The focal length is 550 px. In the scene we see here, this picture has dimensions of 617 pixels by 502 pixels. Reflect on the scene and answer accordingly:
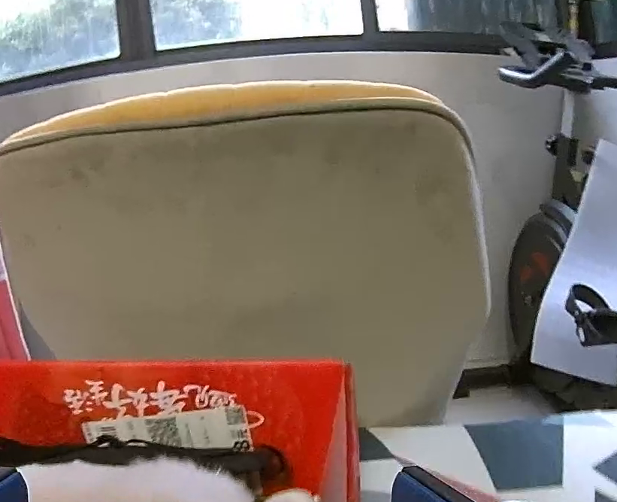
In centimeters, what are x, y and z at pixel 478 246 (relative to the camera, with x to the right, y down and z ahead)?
(15.1, -0.7, 48.3)

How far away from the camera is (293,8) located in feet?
5.599

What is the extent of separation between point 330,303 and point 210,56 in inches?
55.04

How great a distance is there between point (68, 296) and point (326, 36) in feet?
4.799

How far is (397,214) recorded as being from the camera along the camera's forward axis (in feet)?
1.424

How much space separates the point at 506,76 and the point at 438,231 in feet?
2.828

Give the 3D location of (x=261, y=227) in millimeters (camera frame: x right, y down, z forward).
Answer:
(-36, -18, 427)

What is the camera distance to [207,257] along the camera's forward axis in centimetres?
43.9

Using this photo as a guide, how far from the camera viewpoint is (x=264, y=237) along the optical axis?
1.417ft

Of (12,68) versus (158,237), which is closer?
(158,237)

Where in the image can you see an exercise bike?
(559, 234)

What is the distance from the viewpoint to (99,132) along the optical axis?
1.277 ft

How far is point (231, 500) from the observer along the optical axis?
0.773ft

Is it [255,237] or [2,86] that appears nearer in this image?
[255,237]

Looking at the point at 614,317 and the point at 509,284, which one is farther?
the point at 509,284

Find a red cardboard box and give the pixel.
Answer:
(342, 460)

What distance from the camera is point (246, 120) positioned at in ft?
1.263

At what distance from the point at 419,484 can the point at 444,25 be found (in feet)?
6.215

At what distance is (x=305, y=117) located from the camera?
0.387m
